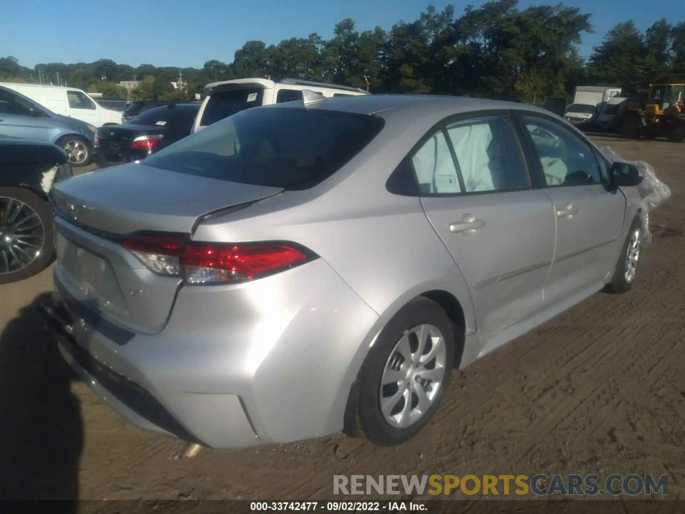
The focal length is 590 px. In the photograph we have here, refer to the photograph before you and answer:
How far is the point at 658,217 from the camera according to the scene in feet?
28.1

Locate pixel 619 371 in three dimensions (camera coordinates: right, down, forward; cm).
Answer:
(173, 71, 366)

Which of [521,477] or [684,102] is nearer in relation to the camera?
[521,477]

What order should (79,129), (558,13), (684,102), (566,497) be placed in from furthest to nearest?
(558,13) > (684,102) > (79,129) > (566,497)

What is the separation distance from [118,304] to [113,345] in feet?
0.55

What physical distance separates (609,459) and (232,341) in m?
1.91

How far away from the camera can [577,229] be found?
3.73 metres

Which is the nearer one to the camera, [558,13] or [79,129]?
[79,129]

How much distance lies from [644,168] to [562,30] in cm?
4673

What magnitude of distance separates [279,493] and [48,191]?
350cm

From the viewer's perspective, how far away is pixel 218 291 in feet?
6.97

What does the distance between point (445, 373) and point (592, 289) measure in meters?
1.86

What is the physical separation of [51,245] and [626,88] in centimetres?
4738

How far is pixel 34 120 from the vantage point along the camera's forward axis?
11.6 metres

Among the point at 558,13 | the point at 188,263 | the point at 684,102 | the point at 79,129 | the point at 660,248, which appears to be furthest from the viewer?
the point at 558,13

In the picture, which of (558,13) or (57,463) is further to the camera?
(558,13)

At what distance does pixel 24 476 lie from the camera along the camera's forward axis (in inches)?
101

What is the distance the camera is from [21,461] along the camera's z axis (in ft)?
8.70

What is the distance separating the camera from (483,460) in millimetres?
2781

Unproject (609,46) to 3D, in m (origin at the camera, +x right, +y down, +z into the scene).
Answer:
(29.15, -22.89, 63.88)

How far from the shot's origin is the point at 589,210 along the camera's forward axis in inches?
152

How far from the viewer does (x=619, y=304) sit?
15.8 ft

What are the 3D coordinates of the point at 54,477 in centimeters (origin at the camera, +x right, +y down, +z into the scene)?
(-126, 97, 257)
